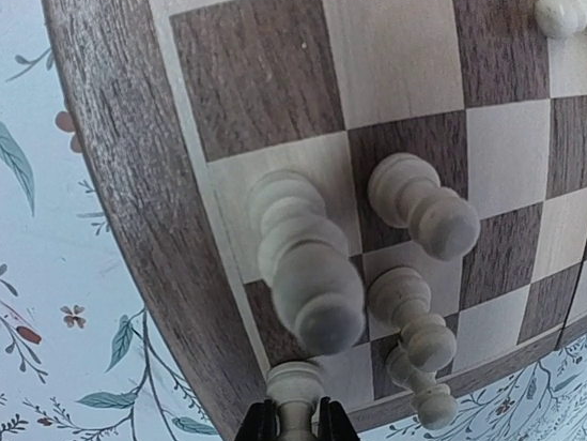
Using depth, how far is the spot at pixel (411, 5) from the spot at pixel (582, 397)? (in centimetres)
34.3 centimetres
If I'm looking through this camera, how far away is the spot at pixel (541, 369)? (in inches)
7.1 inches
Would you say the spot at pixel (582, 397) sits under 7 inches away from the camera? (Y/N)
N
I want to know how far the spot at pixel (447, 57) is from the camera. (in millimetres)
71 millimetres
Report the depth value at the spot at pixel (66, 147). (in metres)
0.087 metres
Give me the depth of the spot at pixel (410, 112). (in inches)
2.9 inches
